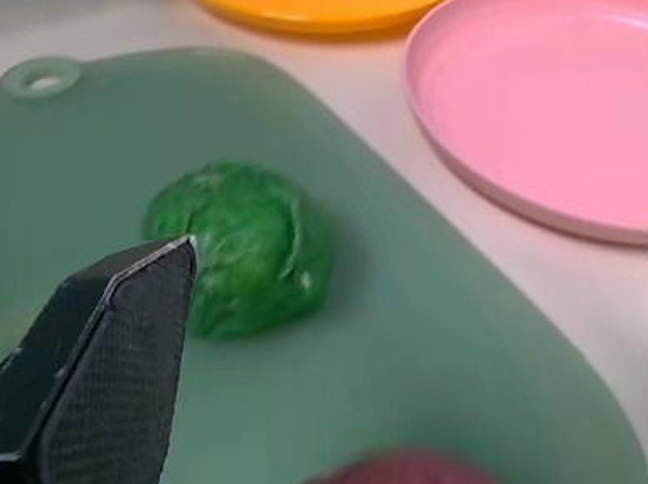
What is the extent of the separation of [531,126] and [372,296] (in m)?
0.13

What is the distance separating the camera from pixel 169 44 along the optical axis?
1.184ft

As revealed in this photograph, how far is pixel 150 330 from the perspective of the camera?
3.25 inches

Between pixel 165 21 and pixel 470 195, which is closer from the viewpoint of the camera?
pixel 470 195

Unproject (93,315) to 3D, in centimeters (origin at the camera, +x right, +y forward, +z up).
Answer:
(-2.4, 7.1, -0.8)

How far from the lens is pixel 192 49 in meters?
0.35

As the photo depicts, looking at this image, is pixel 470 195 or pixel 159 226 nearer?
pixel 159 226

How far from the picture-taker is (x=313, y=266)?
0.21 m

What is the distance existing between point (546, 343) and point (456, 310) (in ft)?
0.11

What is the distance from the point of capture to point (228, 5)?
1.172 feet

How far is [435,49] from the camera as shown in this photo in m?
0.35

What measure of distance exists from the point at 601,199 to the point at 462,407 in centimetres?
11.8

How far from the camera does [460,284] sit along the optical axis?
0.801 ft

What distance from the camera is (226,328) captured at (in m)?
0.21

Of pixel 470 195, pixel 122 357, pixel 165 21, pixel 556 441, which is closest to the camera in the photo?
pixel 122 357

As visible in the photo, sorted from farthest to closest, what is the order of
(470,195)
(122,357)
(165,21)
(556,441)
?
1. (165,21)
2. (470,195)
3. (556,441)
4. (122,357)

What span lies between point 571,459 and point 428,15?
0.775 ft

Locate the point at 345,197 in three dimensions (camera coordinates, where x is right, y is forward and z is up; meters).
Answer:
(0.009, 0.276, 0.019)

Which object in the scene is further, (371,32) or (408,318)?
(371,32)

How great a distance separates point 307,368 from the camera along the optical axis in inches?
8.67

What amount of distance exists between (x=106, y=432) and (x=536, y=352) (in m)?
0.18

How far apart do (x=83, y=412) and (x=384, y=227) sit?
0.676 ft

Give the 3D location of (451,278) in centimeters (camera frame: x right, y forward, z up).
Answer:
(4.8, 24.6, -1.3)
